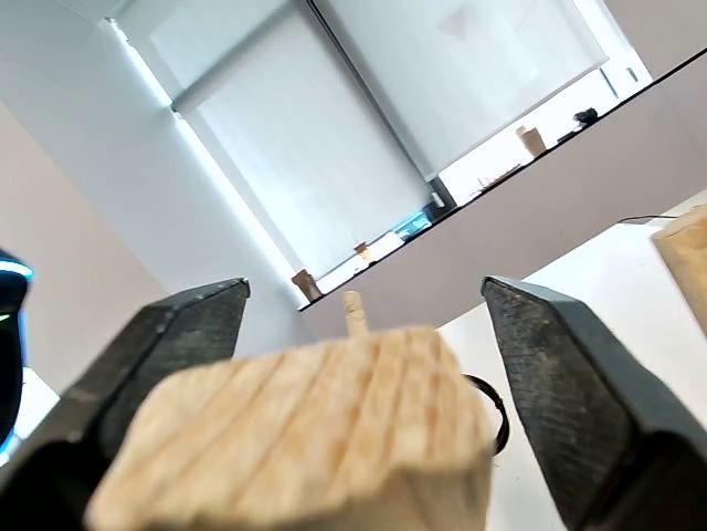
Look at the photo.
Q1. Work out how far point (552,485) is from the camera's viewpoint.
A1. 2.6 inches from the camera.

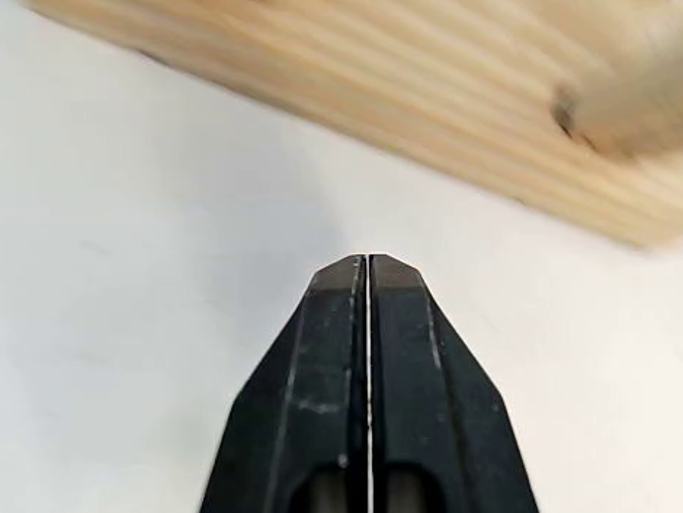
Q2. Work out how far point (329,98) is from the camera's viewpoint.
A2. 5.2 inches from the camera.

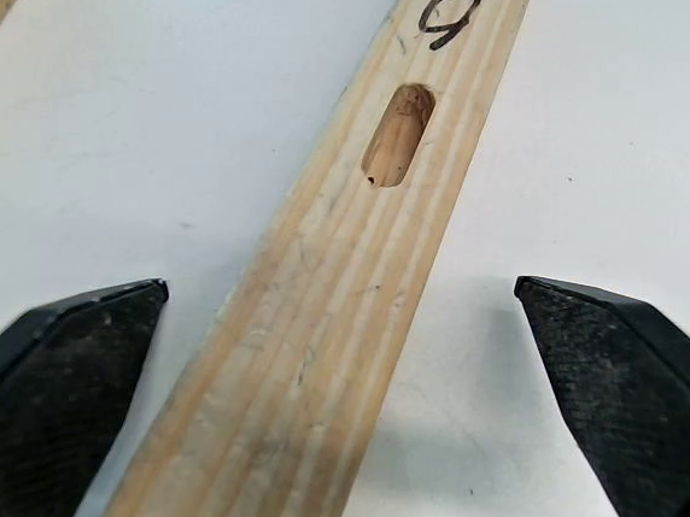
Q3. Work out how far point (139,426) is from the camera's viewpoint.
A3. 3.1 inches from the camera.

